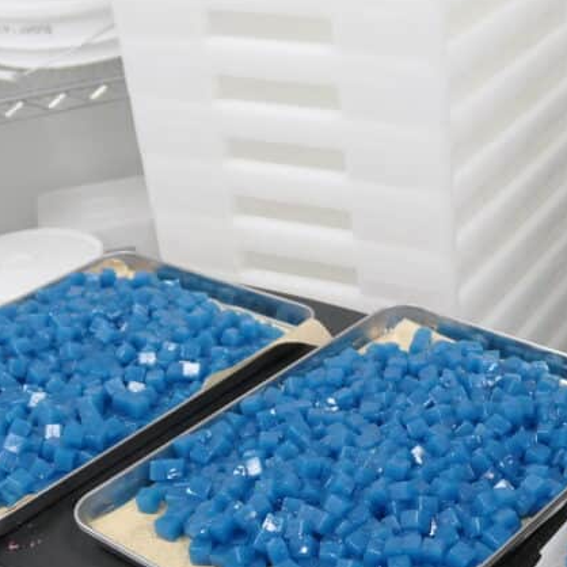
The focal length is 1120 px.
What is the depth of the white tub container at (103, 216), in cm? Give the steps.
Endpoints: (36, 214), (152, 215)
Physical size ≈ 19.8 cm
Apparent size = √((152 - 36)² + (215 - 214)²) = 116 px
Depth = focal length · physical size / apparent size = 1120 · 19.8 / 116 = 191.2 cm
